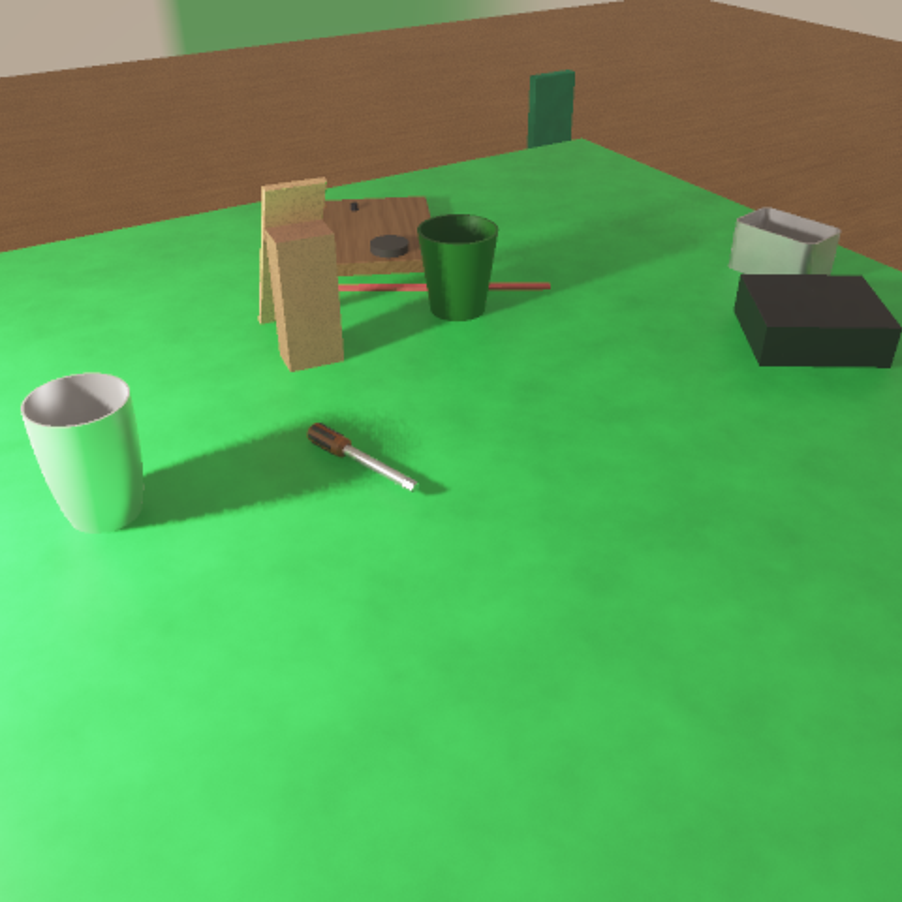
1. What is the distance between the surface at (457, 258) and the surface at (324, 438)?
About 24.6 centimeters
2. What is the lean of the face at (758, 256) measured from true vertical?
About 0°
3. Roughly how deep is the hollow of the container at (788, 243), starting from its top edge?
About 5.0 centimeters
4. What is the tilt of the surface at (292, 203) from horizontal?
About 61°
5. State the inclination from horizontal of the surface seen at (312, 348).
About 90°
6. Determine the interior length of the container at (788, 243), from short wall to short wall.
About 9.0 centimeters
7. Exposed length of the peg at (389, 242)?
About 0.9 centimeters
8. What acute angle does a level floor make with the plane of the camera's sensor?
About 55°
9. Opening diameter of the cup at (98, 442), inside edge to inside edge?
About 6.6 centimeters
